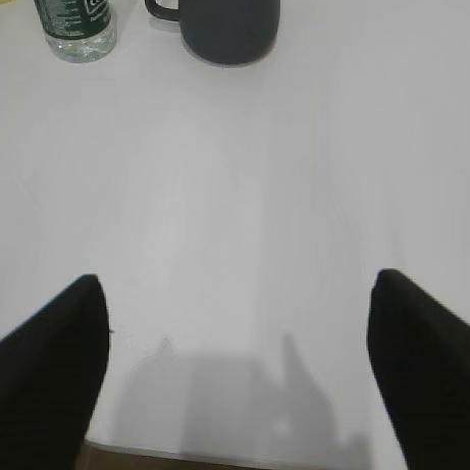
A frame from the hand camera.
The cestbon near (74,19) is on the left or the right of the end effector?

Left

how far away is the cestbon near (74,19) from the camera in this shot

40.1 centimetres

Find how much the cestbon near (74,19) is above or below the end effector axis, per the wrist camera.

Up: 4.3 centimetres

